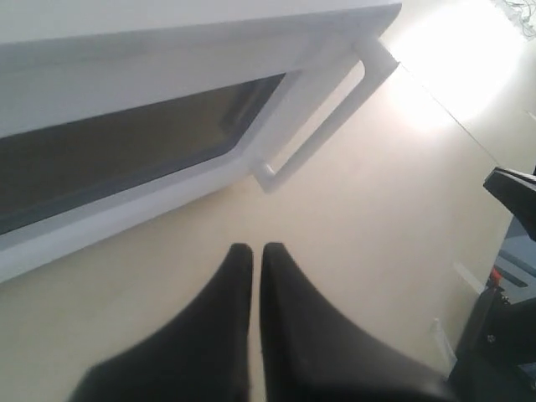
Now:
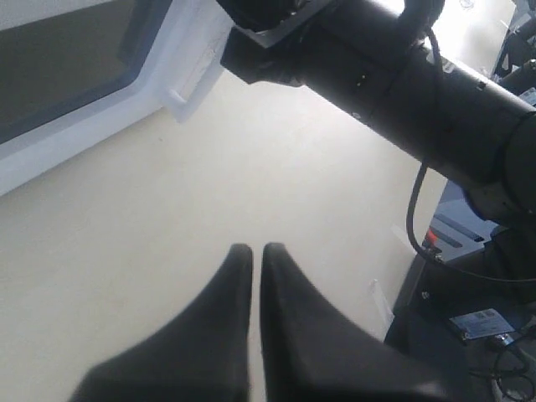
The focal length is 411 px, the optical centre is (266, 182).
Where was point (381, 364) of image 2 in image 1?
on the gripper
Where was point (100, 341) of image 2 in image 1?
hidden
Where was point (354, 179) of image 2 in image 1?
[412, 213]
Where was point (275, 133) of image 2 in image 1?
[332, 165]
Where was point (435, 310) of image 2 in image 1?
[502, 355]
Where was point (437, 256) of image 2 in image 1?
[504, 297]
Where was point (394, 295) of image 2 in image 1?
[456, 336]
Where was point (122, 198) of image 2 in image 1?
[187, 226]
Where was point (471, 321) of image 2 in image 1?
out of view
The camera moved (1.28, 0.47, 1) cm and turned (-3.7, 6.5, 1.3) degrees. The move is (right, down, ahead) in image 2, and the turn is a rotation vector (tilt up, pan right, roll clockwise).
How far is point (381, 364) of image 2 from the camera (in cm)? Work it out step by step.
Match in image 1: it moves with the camera, so can't triangulate
Depth ≈ 6.1 cm
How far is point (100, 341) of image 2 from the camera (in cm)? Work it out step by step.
Match in image 1: hidden, so can't triangulate
Depth ≈ 33.9 cm
